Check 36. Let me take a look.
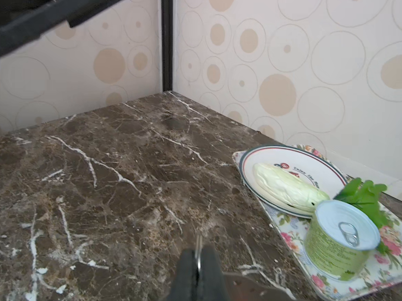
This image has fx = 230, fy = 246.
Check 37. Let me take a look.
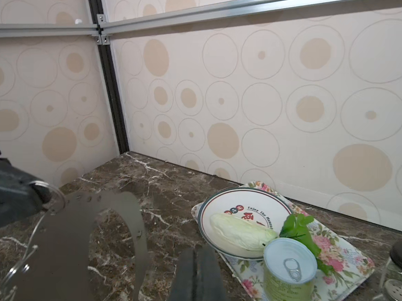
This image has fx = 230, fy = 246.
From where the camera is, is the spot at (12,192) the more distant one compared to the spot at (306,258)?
no

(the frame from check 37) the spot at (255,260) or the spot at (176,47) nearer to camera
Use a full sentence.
Out of the spot at (255,260) and the spot at (176,47), closest to the camera is the spot at (255,260).

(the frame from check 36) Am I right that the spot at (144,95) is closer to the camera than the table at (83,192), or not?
no

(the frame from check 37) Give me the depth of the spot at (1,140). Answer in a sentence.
The distance from the camera to the spot at (1,140) comes out to 0.604 m.

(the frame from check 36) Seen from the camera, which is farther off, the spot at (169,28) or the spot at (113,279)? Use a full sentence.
Of the two, the spot at (169,28) and the spot at (113,279), the farther is the spot at (169,28).

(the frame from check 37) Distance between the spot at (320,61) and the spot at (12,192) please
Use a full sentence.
The vector from the spot at (320,61) to the spot at (12,192) has a length of 0.524 m.

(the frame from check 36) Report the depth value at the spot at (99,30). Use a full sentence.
Relative to the camera, the spot at (99,30) sits at a depth of 0.647 m.

